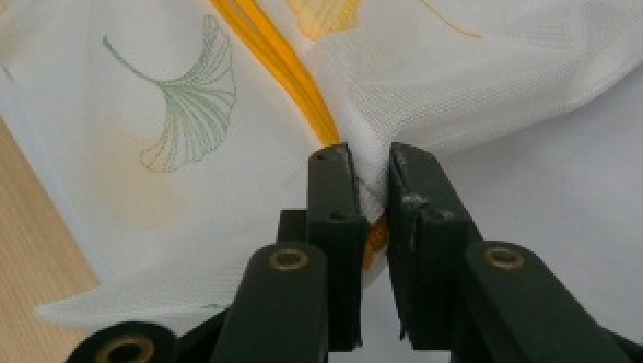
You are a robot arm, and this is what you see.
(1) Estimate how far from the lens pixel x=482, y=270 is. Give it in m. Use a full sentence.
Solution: The range from the camera to pixel x=482, y=270 is 0.067 m.
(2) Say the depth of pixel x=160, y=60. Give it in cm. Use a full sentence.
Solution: Relative to the camera, pixel x=160, y=60 sits at a depth of 18.3 cm.
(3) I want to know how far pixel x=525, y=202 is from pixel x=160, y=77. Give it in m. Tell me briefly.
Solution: Straight-line distance, pixel x=525, y=202 to pixel x=160, y=77: 0.138 m.
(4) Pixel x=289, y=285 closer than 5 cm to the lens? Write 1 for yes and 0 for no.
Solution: 0
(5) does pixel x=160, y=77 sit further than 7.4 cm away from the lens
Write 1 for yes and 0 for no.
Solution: 1
